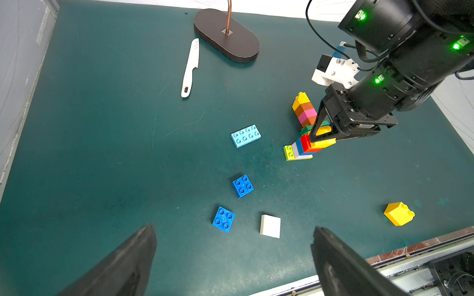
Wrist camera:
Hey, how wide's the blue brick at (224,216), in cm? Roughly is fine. 3
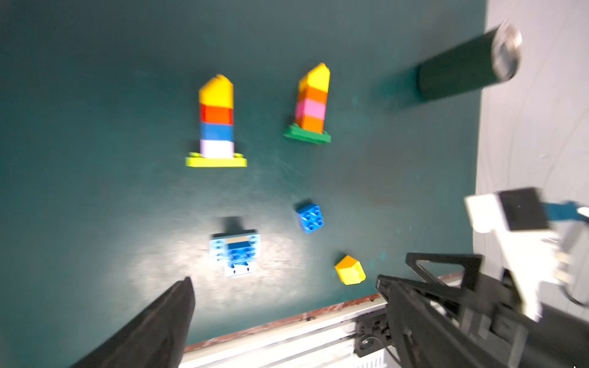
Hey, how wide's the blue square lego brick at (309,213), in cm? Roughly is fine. 3
